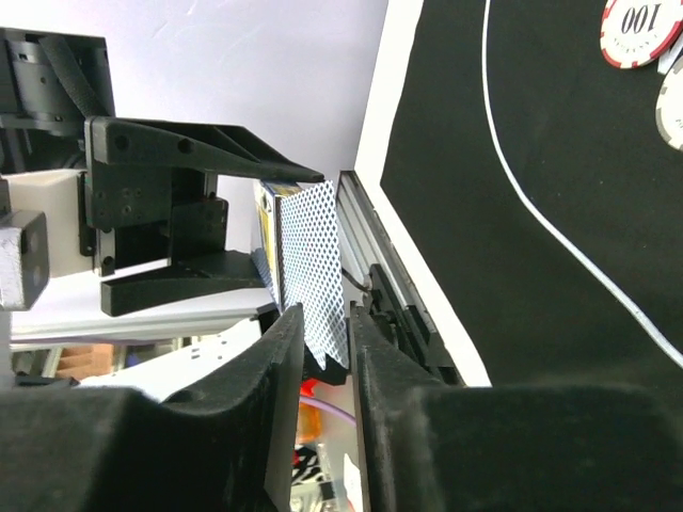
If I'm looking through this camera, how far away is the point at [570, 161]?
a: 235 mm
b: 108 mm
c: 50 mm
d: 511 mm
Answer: a
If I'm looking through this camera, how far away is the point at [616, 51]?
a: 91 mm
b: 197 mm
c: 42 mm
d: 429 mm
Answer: b
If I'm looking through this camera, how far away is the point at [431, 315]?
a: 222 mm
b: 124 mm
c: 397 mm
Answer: c
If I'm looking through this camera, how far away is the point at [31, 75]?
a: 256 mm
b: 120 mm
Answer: a
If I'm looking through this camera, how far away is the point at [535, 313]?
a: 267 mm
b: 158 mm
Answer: a
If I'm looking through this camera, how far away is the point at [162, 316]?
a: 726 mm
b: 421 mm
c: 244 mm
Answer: a
